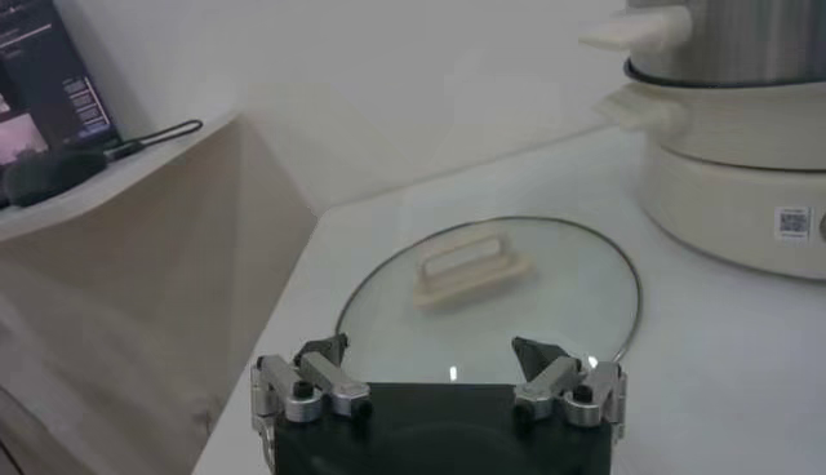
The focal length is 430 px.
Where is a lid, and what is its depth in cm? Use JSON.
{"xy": [543, 297], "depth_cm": 37.5}
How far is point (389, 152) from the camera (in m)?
0.683
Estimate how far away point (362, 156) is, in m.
0.687
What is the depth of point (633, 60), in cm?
34.9
